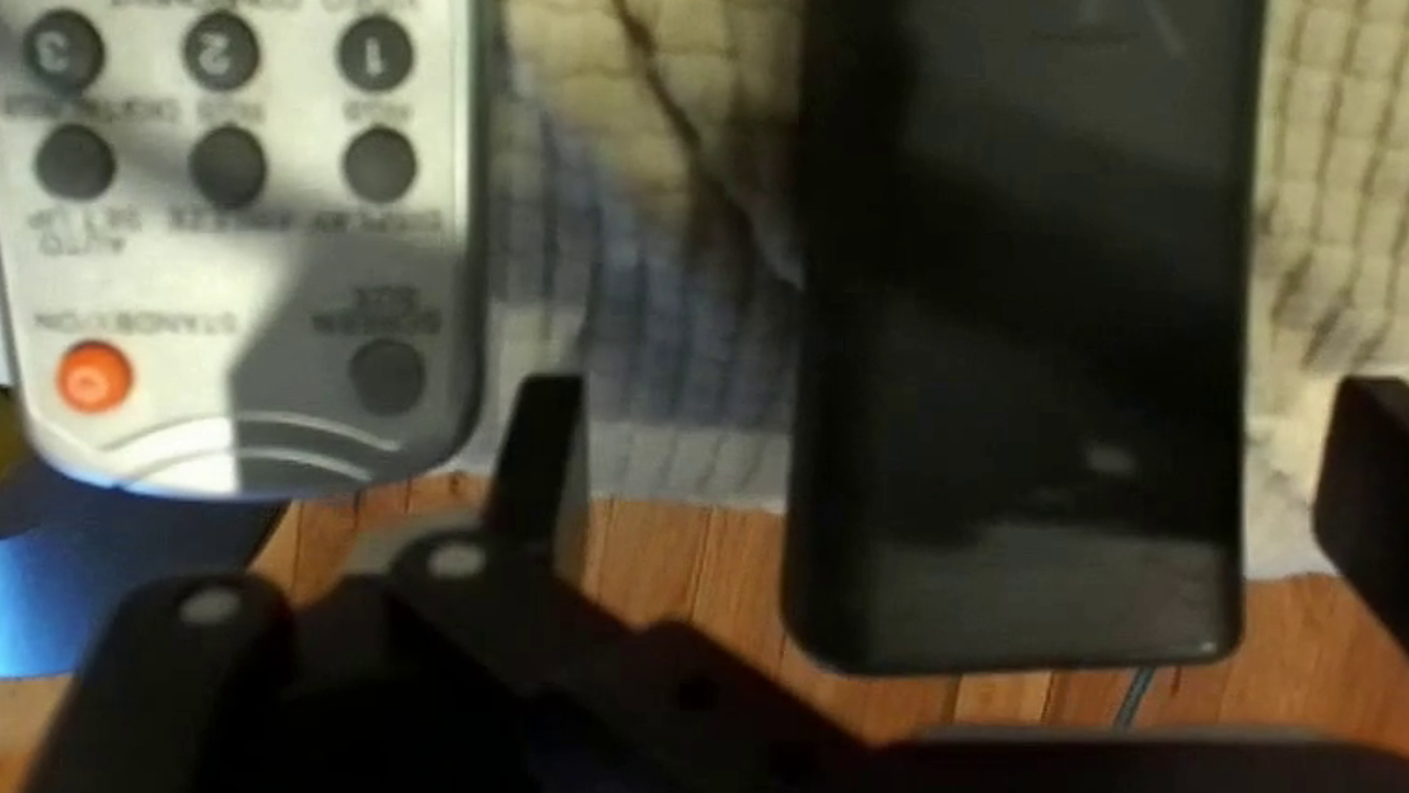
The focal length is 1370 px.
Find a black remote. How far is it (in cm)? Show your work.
Location: (1034, 166)
Edges: (797, 128), (1254, 149)
Span in the image = √((1254 − 797)² + (149 − 128)²) = 457 px
True span ≈ 5.0 cm
Depth = focal length × true span ÷ span in the image = 1370 × 5.0 ÷ 457 = 15.0 cm
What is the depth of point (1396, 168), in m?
0.17
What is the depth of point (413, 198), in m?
0.14
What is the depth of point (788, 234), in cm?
16.9
